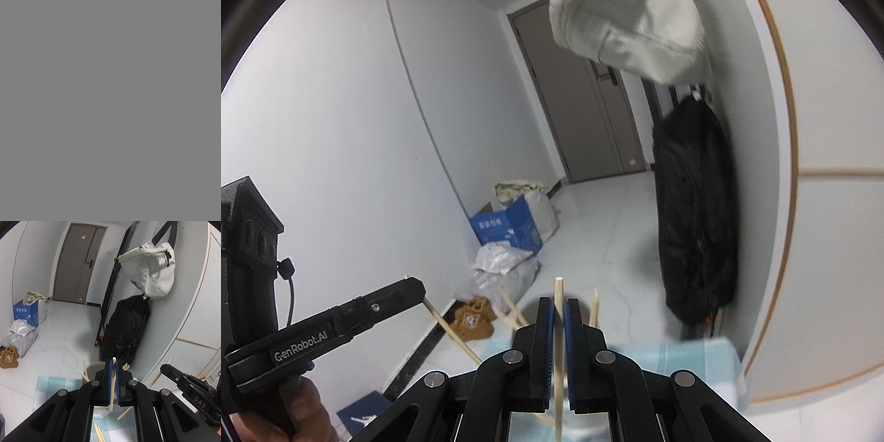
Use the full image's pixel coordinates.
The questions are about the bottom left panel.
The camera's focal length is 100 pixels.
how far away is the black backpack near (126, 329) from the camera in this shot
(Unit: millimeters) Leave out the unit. 477
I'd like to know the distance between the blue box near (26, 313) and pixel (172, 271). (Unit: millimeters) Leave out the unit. 1369
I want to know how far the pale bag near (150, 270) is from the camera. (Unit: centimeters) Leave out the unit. 32.4
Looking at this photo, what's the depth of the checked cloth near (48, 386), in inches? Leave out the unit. 12.3
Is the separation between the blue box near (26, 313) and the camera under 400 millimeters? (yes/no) no
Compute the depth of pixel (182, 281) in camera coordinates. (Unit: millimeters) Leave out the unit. 303
